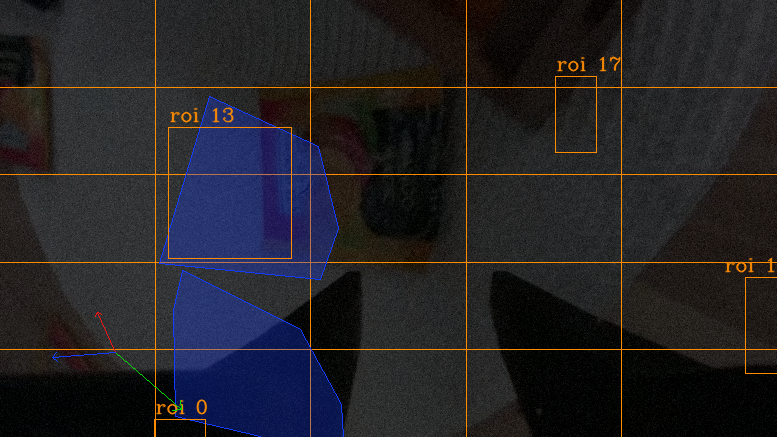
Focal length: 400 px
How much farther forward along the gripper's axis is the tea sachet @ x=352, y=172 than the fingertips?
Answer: 4.0 cm.
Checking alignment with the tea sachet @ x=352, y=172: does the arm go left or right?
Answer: left
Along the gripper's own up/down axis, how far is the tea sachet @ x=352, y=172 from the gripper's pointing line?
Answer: 2.3 cm up.
